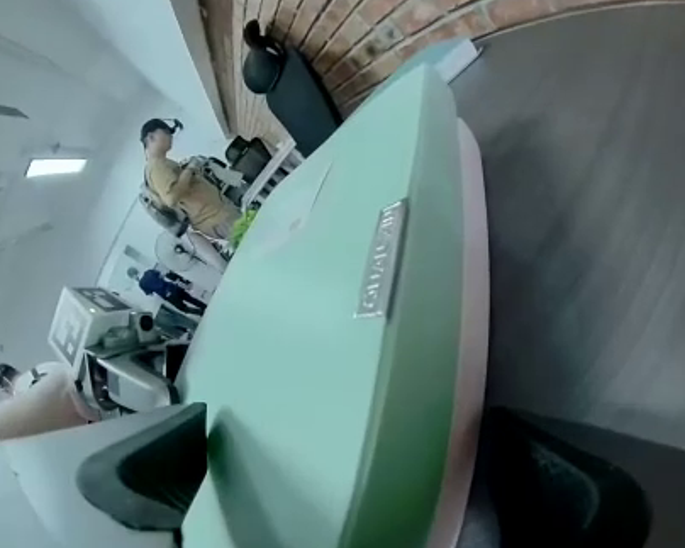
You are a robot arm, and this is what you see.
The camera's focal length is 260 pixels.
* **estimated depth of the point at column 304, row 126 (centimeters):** 83.9
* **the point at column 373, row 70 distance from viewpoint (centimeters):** 58.4
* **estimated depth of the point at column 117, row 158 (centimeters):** 319.8
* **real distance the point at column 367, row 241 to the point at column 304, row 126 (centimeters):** 94.2
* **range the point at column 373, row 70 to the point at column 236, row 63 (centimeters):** 95.3
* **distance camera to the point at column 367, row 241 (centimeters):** 6.3
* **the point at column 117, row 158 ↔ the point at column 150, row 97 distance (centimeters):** 109.8
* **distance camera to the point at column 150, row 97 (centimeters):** 301.4
